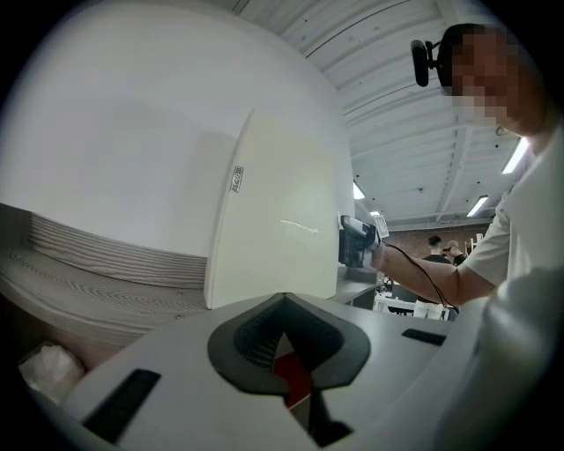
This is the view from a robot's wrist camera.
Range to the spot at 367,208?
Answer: Close to 3422 millimeters.
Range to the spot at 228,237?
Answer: Close to 151 millimeters.
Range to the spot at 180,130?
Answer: Close to 177 millimeters.
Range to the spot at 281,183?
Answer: Close to 202 millimeters.
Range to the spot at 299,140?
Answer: Close to 237 millimeters.
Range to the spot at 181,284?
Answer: Close to 158 millimeters.
